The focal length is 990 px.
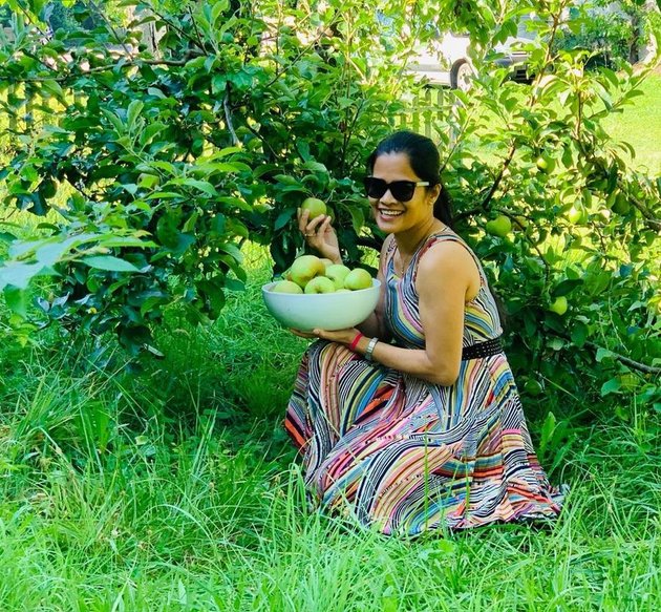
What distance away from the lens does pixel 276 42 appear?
3.28m

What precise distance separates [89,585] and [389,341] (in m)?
1.29

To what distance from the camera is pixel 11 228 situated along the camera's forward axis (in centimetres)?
561

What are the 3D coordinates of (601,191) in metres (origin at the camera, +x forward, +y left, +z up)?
(3.56, -0.98, 0.41)

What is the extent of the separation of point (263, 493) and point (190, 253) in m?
0.73

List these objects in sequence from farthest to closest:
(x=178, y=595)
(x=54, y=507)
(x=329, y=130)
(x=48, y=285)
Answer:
(x=48, y=285) → (x=329, y=130) → (x=54, y=507) → (x=178, y=595)

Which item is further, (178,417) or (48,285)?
(48,285)

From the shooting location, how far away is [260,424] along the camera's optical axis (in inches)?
141

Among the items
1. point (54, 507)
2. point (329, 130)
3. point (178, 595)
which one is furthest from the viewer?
point (329, 130)

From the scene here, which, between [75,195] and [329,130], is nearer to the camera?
[75,195]

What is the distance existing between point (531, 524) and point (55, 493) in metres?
1.36

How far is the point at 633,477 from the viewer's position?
3121 millimetres

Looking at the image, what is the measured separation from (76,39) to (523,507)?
82.2 inches

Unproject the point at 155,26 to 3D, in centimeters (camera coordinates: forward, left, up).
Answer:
(327, 58, 92)

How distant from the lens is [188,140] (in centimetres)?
321

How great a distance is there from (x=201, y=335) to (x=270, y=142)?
4.27 ft

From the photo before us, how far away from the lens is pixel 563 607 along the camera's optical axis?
7.20ft

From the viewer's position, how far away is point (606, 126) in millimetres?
11406

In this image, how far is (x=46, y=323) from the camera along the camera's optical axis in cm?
353

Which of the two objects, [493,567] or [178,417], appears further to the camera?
[178,417]

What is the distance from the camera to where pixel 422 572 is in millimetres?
2441

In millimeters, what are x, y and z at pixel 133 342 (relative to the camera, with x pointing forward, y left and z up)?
(2982, 593, -111)

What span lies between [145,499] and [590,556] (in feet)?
4.03
